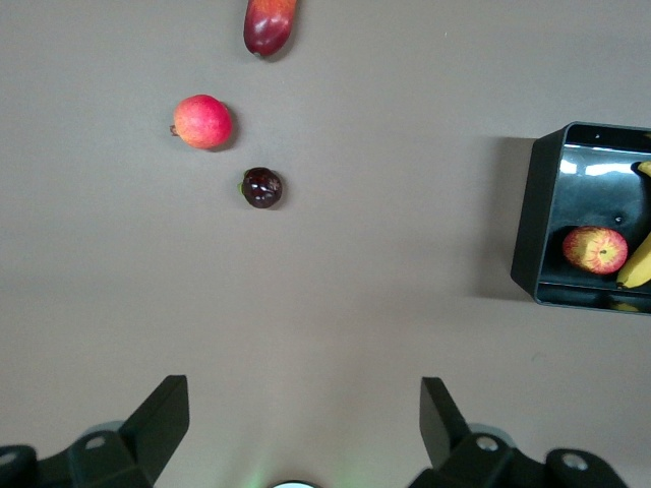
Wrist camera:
Is pixel (117, 465) or is pixel (132, 31) the farther one from the camera?
Pixel (132, 31)
Estimate, in the real 3D scene, the distance from pixel (117, 465) to pixel (599, 121).
~71.2 cm
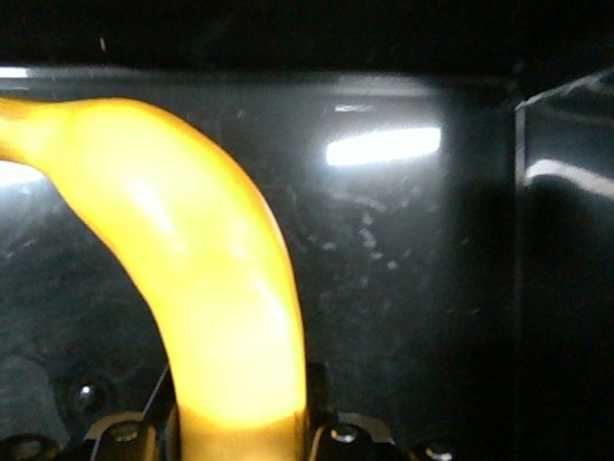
Is pixel (385, 192) or is pixel (185, 354) the farther one from the camera?
Pixel (385, 192)
Estimate, in the real 3D scene, the distance from pixel (123, 323) to pixel (351, 65).
~11.3 cm
